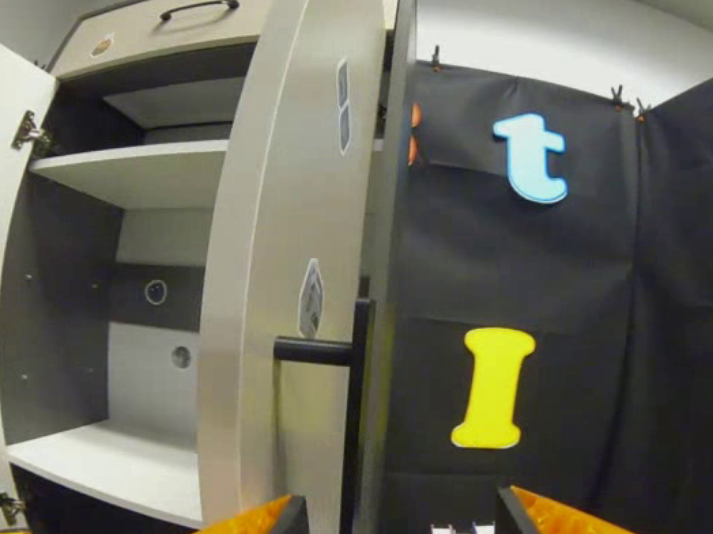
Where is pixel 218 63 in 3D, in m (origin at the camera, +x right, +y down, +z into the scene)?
(-0.182, -0.303, 0.488)

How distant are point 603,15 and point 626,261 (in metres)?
1.105

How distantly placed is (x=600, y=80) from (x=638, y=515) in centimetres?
136.7

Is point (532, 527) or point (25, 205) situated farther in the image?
point (25, 205)

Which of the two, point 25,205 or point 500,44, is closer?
point 25,205

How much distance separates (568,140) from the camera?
99.5 cm

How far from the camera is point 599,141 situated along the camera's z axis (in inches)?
39.15

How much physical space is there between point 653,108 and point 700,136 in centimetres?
23.7

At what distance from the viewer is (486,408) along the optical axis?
876mm

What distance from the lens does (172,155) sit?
0.450 m

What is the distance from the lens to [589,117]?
3.321 feet

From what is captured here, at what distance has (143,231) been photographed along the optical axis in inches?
27.36

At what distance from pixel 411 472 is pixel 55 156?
0.967 m

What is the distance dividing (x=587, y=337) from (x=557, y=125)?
0.625m

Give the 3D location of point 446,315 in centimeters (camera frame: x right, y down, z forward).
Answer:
(19.5, 11.9, 91.7)

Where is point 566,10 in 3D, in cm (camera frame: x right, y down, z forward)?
(71.3, -106.9, 115.8)

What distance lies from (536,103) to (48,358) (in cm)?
124.9

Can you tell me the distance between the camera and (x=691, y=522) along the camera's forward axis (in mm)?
530

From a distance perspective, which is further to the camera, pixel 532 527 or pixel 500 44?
pixel 500 44

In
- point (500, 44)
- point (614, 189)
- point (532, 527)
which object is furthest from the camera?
point (500, 44)

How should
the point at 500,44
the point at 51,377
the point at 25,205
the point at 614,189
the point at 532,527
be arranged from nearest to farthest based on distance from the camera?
the point at 532,527
the point at 25,205
the point at 51,377
the point at 614,189
the point at 500,44

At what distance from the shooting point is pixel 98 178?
0.530 metres

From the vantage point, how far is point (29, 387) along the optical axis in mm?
476
